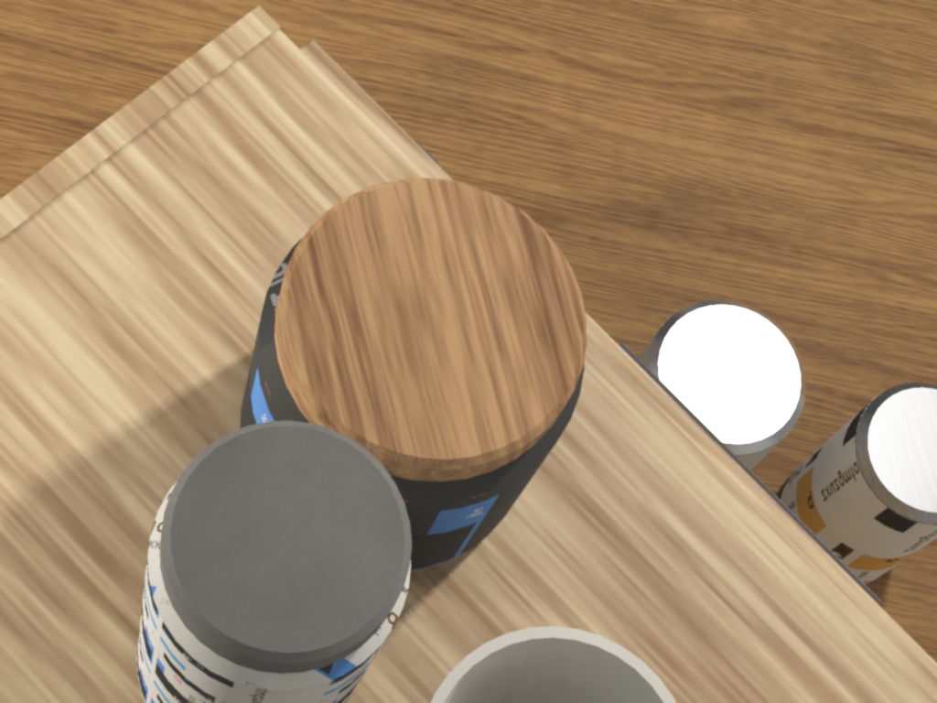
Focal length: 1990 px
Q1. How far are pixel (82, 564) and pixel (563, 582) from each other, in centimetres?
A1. 14.4 centimeters

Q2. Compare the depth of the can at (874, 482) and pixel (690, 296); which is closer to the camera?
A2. the can at (874, 482)

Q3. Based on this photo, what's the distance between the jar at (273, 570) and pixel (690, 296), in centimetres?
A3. 60.2 centimeters

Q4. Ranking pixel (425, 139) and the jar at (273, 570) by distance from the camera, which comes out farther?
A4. pixel (425, 139)

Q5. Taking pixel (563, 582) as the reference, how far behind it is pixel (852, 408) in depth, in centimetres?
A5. 41.2 centimeters

